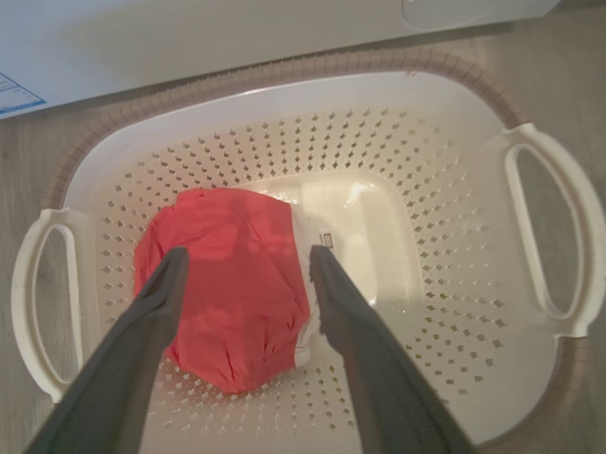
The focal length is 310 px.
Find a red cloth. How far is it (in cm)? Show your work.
Location: (245, 306)
Endpoints: (201, 189), (238, 392)
Size in the image = √((238 - 201)² + (392 - 189)²) = 206 px
Real size ≈ 16.9 cm
Depth = focal length · real size / size in the image = 310 · 16.9 / 206 = 25.4 cm
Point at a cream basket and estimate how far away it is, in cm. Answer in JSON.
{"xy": [377, 136], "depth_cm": 23.3}
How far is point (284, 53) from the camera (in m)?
0.29
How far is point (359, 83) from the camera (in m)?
0.19
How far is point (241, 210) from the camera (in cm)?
28.2
